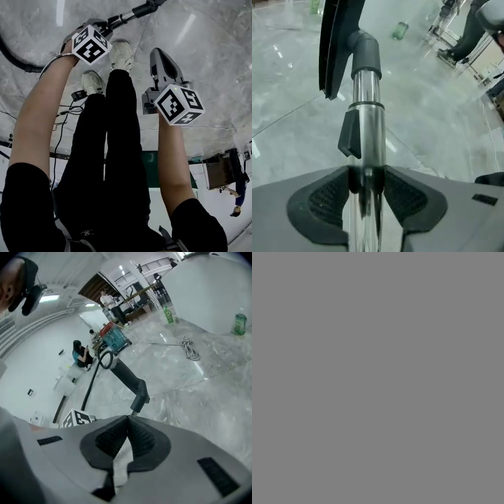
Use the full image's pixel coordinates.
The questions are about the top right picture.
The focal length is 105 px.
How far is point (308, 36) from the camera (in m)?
0.412
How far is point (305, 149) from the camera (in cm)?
19.7
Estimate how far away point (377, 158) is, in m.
0.099
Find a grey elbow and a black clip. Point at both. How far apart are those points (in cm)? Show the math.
Grey elbow: at (365, 58), depth ~ 11.2 cm
Black clip: at (351, 135), depth ~ 9.8 cm
Difference across the image ~ 8.5 cm
Depth difference = 11.2 - 9.8 = 1.4 cm
Distance = sqrt(difference across the image**2 + depth difference**2) = sqrt(8.5**2 + 1.4**2) = 8.6 cm
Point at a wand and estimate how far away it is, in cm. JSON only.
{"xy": [368, 121], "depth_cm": 10.3}
